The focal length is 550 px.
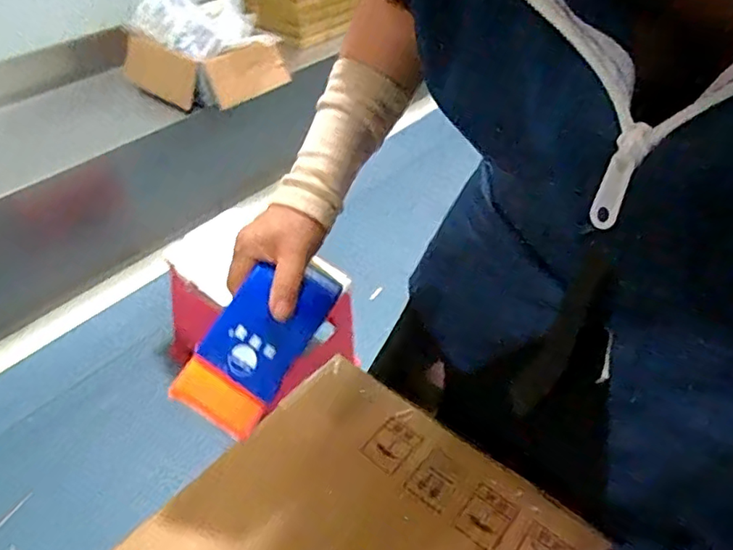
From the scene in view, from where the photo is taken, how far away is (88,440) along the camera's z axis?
107.6 cm

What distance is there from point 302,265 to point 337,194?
0.220 ft

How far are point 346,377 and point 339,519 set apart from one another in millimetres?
149

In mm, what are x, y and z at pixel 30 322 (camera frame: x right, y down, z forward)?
(-773, 109, 1189)

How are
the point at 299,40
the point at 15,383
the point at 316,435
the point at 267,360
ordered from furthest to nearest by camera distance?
the point at 299,40 > the point at 15,383 > the point at 316,435 > the point at 267,360

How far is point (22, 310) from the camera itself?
1.17 metres

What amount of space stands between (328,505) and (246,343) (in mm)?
178

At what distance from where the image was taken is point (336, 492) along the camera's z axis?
1.649 feet

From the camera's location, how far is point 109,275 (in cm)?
130.3

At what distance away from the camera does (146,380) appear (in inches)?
46.63

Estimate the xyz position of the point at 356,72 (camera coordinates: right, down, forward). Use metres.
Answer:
(-0.010, -0.164, 0.454)

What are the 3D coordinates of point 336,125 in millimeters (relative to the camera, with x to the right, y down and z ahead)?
(-26, -123, 457)

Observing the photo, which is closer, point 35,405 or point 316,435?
point 316,435

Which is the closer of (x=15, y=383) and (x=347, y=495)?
(x=347, y=495)

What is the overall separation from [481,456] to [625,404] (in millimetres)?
135

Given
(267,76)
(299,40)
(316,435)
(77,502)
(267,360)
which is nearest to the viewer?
(267,360)

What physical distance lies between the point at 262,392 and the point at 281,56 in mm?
1148

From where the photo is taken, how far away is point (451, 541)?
487 millimetres

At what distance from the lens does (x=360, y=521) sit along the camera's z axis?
1.606ft

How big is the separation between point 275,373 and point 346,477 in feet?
0.49

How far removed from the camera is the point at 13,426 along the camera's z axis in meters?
1.04

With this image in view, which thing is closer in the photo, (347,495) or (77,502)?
(347,495)

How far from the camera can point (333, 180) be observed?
17.79 inches
